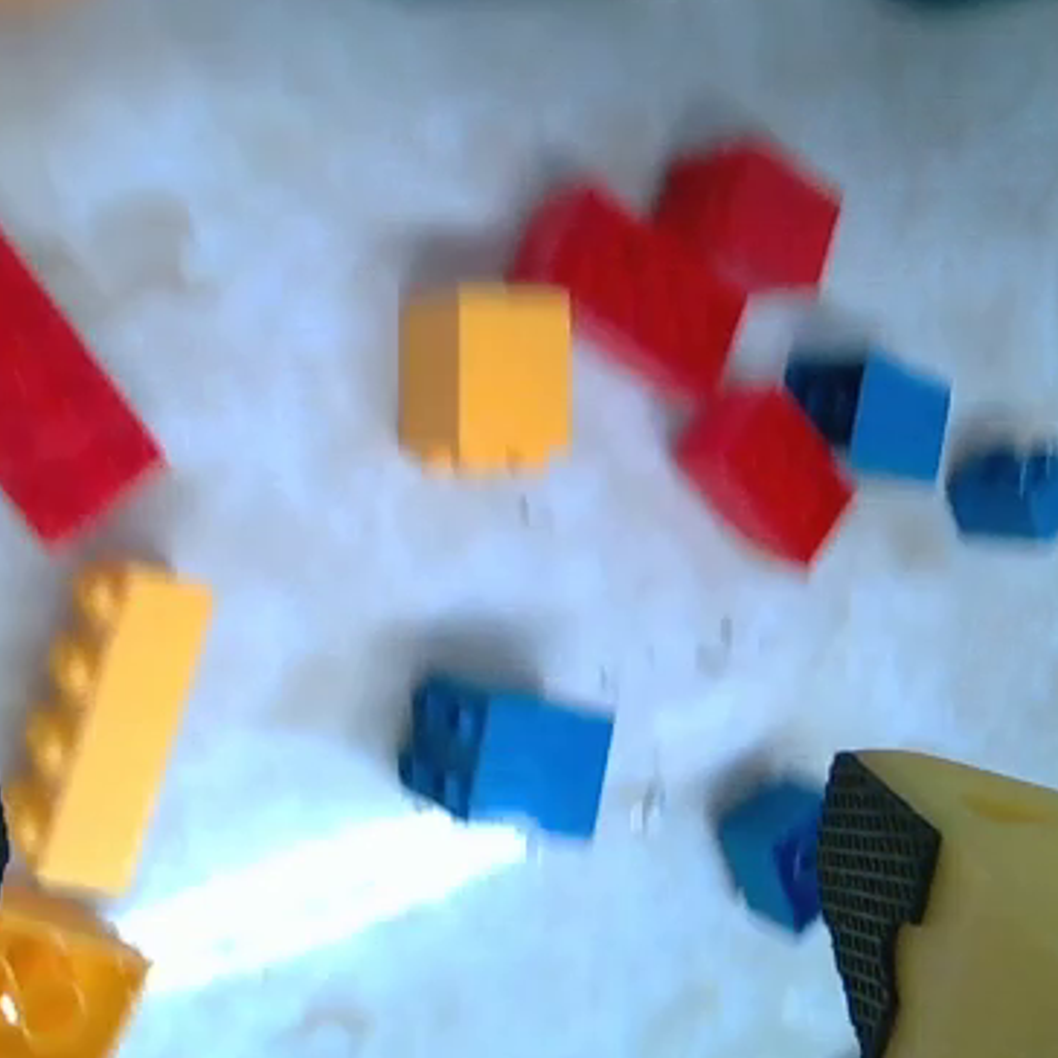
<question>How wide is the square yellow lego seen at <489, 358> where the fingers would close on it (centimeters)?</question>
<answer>4.3</answer>
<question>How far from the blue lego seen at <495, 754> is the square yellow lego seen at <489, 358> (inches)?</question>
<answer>3.7</answer>
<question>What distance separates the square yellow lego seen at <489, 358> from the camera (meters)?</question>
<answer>0.273</answer>
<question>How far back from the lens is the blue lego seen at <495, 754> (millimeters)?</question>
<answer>271</answer>
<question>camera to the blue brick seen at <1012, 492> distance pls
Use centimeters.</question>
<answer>37.1</answer>
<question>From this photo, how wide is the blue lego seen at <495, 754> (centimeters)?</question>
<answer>3.0</answer>
